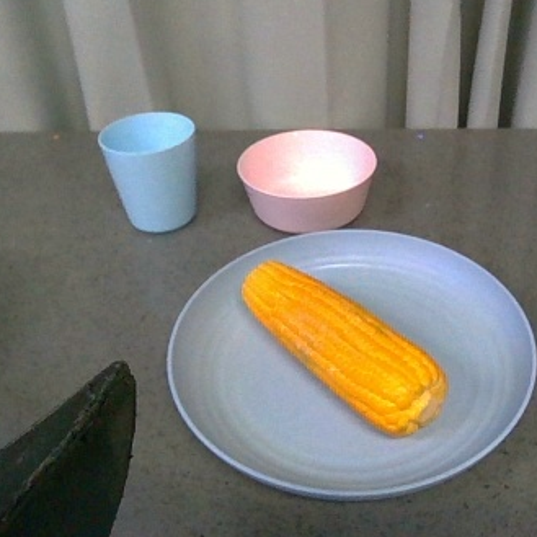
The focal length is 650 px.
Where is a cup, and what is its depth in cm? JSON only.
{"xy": [160, 165], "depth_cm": 50.5}
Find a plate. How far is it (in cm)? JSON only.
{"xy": [247, 399], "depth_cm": 38.5}
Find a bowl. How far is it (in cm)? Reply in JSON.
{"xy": [306, 178], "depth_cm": 60.6}
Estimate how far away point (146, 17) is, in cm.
64.0
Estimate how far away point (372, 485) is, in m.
0.334
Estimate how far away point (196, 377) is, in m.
0.385
